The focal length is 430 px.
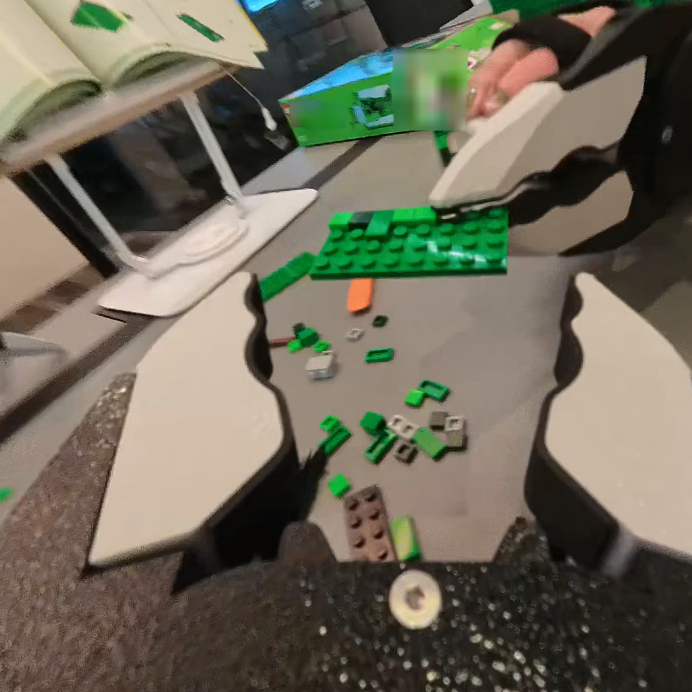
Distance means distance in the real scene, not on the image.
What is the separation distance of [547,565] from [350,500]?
0.14m

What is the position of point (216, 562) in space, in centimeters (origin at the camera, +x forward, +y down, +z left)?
(7.1, 3.1, 1.8)

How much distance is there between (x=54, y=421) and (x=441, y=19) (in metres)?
1.82

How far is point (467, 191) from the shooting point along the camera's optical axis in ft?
0.44

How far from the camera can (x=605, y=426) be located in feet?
0.23

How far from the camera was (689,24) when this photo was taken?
0.13m

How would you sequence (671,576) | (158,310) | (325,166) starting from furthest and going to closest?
(325,166)
(158,310)
(671,576)

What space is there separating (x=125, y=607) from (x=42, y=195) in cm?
160.3

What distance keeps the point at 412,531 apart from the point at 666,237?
8.30 inches

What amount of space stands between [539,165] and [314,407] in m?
0.17

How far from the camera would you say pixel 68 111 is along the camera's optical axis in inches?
14.20

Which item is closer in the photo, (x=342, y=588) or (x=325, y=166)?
(x=342, y=588)

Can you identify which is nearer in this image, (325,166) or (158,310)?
(158,310)

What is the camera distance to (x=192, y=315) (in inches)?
4.33

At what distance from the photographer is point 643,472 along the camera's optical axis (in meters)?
0.06

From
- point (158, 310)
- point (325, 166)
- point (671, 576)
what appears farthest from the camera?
point (325, 166)

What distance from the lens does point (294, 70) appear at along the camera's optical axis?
367.4cm

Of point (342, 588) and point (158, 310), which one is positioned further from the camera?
point (158, 310)

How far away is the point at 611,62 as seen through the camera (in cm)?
12.4

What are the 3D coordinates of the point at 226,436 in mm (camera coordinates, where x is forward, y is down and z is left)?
(79, 15, 19)

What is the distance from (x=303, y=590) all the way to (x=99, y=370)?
1.265 ft

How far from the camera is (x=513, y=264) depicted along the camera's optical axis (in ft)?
0.85

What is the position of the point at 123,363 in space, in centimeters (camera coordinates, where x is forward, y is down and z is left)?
(38.4, 1.0, 17.3)
